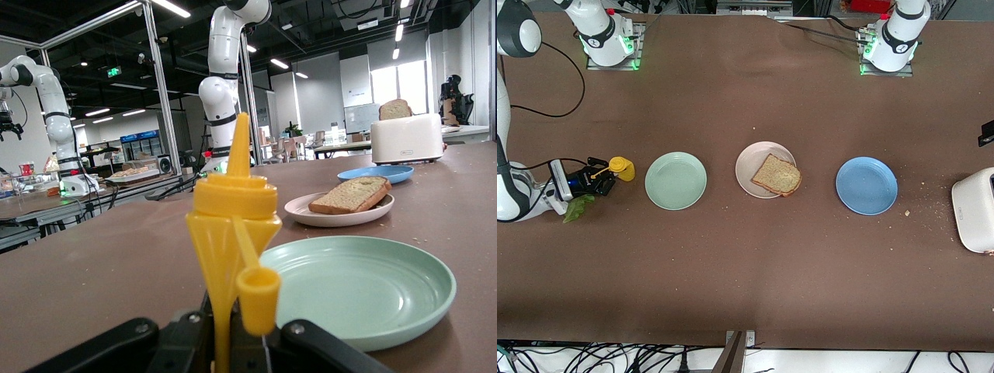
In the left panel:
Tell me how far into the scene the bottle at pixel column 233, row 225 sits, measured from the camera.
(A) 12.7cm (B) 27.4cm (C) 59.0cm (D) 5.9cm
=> (A) 12.7cm
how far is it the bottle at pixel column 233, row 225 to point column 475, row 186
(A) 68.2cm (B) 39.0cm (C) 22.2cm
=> (A) 68.2cm
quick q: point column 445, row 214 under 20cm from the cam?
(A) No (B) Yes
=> (A) No
